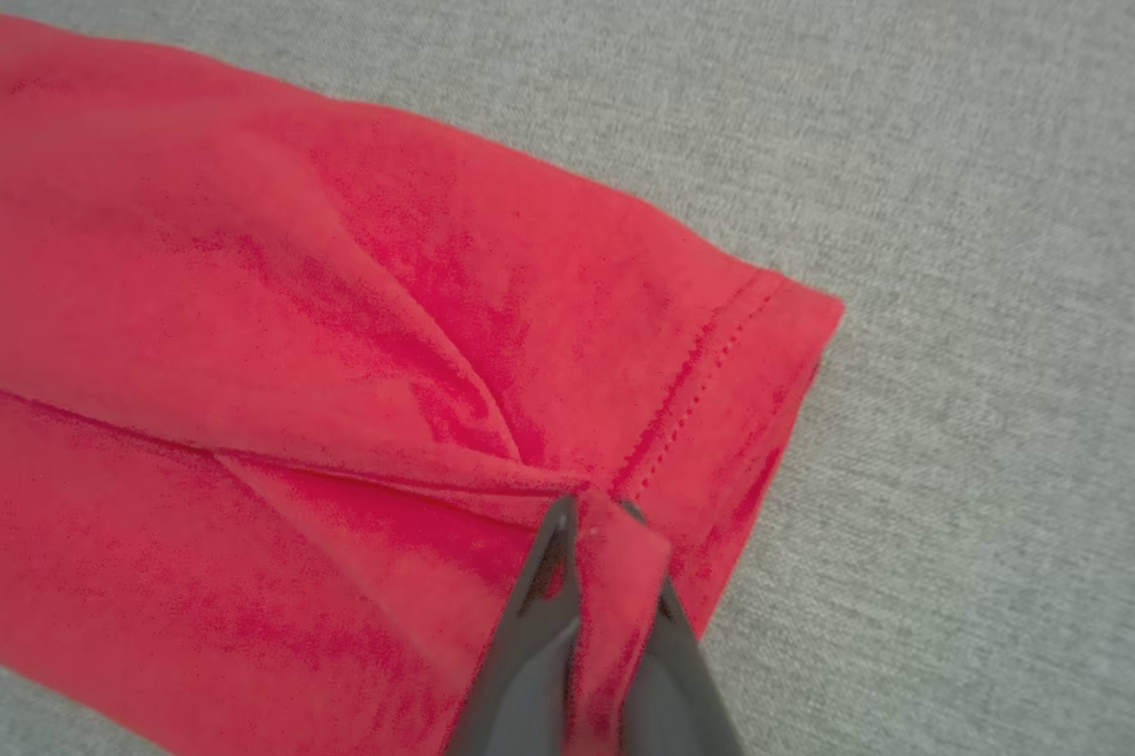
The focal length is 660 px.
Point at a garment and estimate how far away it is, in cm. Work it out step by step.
Pixel: (188, 345)
Edges: (48, 685), (298, 88)
Span in the image = √((298 - 48)² + (685 - 88)²) = 647 px
Actual span ≈ 13.6 cm
Depth = focal length · actual span / span in the image = 660 · 13.6 / 647 = 13.9 cm
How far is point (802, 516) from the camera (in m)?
0.123
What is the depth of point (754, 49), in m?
0.149
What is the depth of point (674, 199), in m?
0.141
